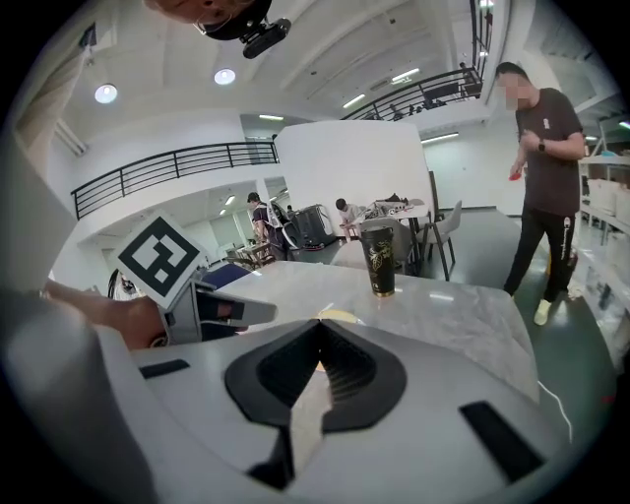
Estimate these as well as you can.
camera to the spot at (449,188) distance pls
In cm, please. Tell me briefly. The spot at (449,188) is at a depth of 294.7 cm.
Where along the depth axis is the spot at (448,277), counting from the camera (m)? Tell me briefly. The spot at (448,277) sits 1.226 m from the camera.
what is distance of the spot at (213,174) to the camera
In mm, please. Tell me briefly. Seen from the camera, the spot at (213,174) lies at a depth of 3051 mm.
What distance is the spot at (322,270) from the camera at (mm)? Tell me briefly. In camera coordinates, the spot at (322,270) has a depth of 682 mm.
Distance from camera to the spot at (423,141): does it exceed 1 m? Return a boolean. true
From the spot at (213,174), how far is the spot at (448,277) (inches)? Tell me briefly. Between the spot at (213,174) and the spot at (448,277), the distance is 190.7 in.
